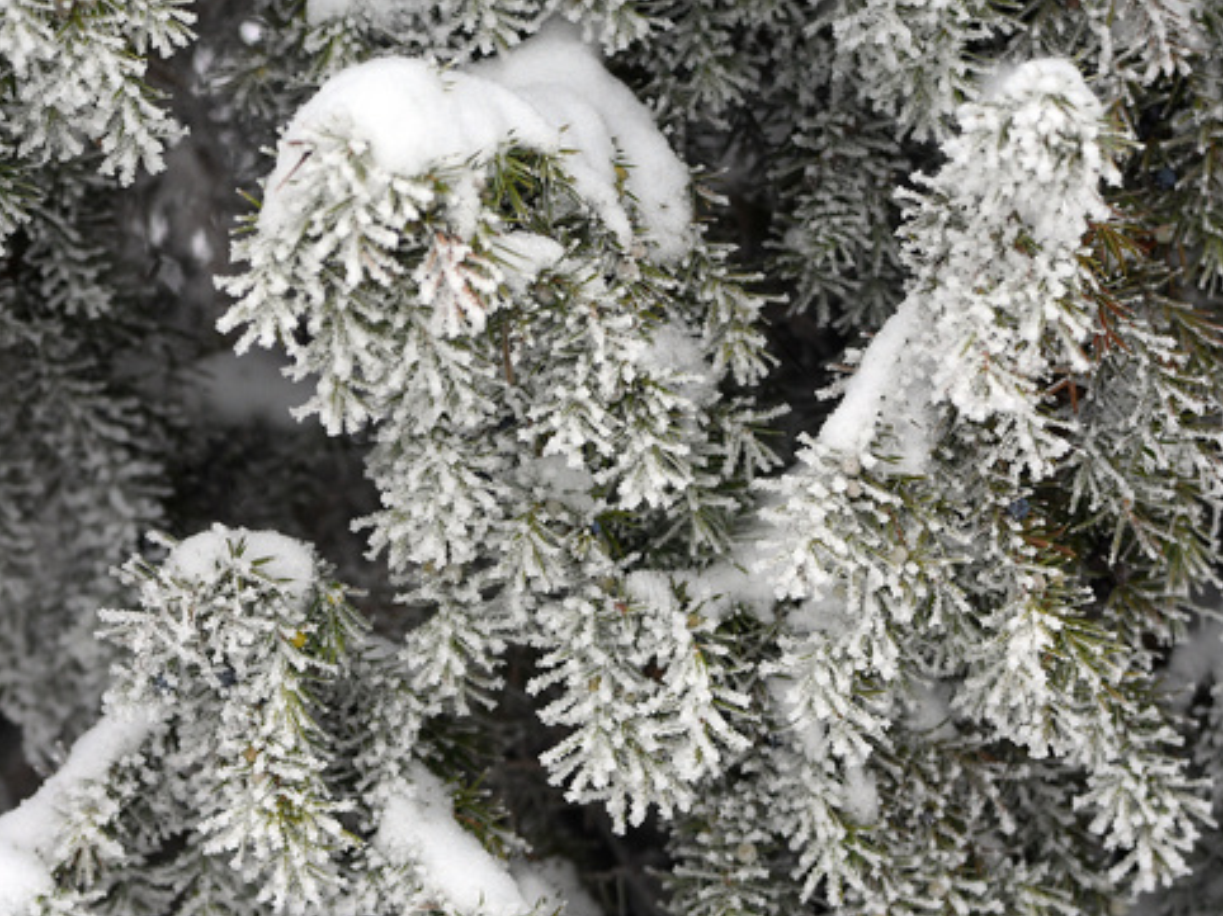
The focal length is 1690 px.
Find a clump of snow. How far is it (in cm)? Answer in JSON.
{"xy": [506, 115], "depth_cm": 64.1}
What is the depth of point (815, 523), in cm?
62.7
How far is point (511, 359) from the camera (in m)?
0.661
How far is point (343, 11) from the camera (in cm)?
70.5
